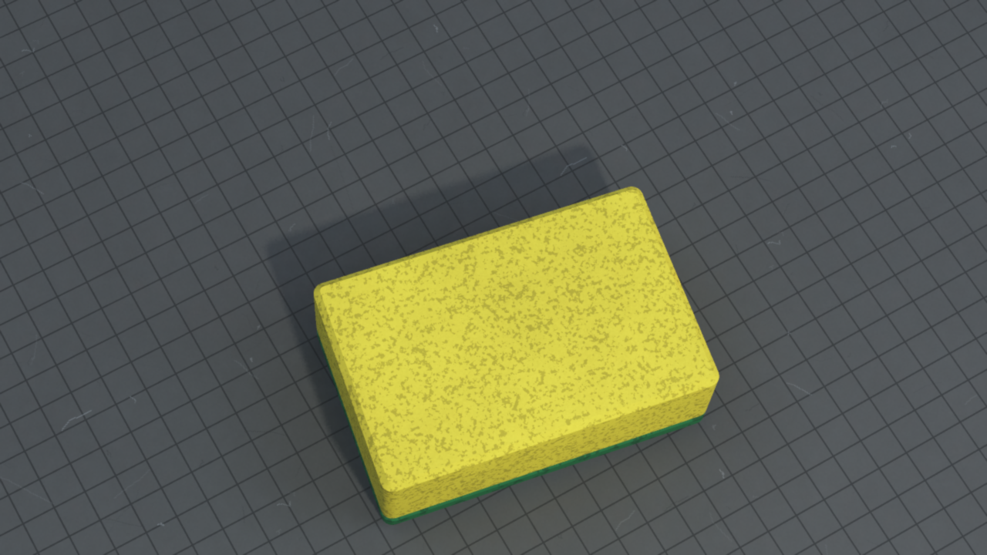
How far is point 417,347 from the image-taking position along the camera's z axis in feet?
2.140

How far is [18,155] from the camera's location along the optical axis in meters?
0.712

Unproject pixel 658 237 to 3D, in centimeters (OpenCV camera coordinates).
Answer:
(5.1, -1.2, 67.1)

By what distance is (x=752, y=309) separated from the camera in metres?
0.703

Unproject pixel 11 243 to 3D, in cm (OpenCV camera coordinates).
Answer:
(-15.5, -1.1, 70.0)

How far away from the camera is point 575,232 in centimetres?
66.9

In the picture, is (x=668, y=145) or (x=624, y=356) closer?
(x=624, y=356)

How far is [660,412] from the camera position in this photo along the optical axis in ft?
2.164

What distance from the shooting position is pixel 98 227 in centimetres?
70.4

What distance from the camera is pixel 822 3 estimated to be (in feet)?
2.454

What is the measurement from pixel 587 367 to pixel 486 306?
3.6 centimetres

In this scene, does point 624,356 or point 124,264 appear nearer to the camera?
point 624,356

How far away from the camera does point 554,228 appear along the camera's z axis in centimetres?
66.9

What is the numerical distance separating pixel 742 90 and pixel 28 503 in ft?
0.889

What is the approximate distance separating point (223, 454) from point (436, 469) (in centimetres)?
7.7

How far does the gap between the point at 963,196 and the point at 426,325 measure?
19.3cm

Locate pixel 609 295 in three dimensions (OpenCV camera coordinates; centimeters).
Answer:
(3.5, 0.6, 66.2)

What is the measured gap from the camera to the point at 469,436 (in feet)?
2.107

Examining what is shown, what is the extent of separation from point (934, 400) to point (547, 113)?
0.158 m

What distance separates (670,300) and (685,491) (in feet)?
0.204

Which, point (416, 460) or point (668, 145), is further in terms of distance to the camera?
point (668, 145)
